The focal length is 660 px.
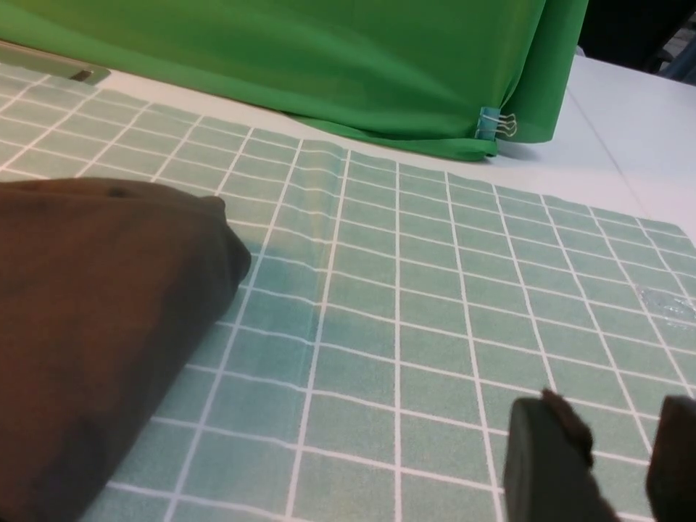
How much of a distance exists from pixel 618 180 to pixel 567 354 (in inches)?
14.49

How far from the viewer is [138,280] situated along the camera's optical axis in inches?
12.77

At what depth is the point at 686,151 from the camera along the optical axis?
87.9 cm

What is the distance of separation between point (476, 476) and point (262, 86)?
0.473m

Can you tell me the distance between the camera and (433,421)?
346mm

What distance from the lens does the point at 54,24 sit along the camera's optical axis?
0.664 metres

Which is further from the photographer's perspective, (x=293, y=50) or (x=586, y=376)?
(x=293, y=50)

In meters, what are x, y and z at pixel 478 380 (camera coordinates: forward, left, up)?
(0.382, -0.076, -0.070)

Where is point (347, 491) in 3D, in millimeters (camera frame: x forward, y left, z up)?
(297, 0, -104)

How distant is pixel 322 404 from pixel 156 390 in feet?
0.278

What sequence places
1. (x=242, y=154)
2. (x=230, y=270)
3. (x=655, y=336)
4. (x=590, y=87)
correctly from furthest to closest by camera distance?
(x=590, y=87) → (x=242, y=154) → (x=655, y=336) → (x=230, y=270)

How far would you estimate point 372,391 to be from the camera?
0.357 meters

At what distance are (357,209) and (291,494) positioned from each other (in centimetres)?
28.4

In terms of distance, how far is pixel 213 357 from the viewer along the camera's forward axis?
35.3cm

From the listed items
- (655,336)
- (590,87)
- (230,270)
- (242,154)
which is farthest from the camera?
(590,87)

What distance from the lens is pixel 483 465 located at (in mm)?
328

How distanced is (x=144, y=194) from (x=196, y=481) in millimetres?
173

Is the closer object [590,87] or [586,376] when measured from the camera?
[586,376]

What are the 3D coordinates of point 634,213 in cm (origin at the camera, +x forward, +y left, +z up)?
(65.0, -28.4, 4.7)

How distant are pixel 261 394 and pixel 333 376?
1.72 inches

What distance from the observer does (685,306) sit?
513 mm

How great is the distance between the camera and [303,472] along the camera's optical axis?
30.1 cm

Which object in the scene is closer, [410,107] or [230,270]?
[230,270]
